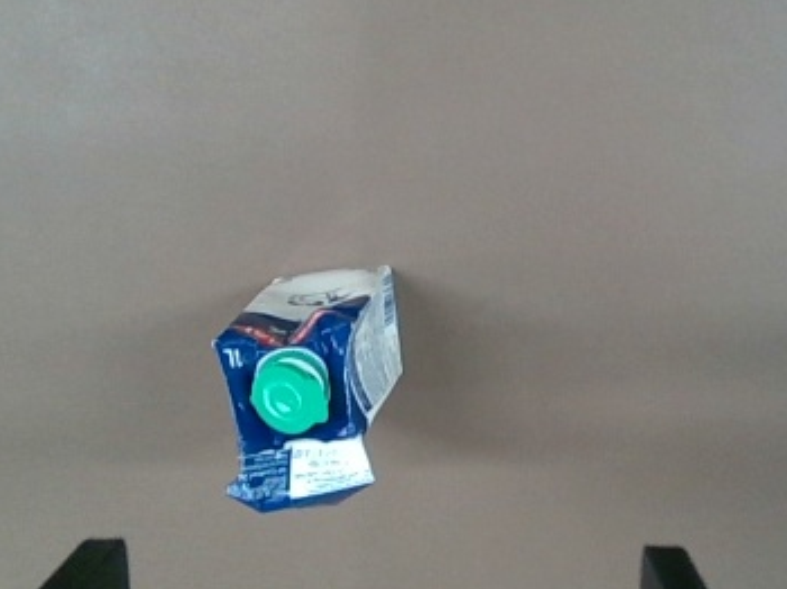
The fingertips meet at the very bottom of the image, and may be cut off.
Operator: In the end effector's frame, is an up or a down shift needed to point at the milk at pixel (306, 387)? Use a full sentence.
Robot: To aim directly at the milk at pixel (306, 387), the end effector must shift, in its own frame, down.
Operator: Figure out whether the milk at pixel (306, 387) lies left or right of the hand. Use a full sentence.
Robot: Measured against the claw, the milk at pixel (306, 387) lies left.
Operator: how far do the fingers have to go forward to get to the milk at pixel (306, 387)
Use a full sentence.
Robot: The approach-axis offset between the TCP and the milk at pixel (306, 387) is 20.2 centimeters.
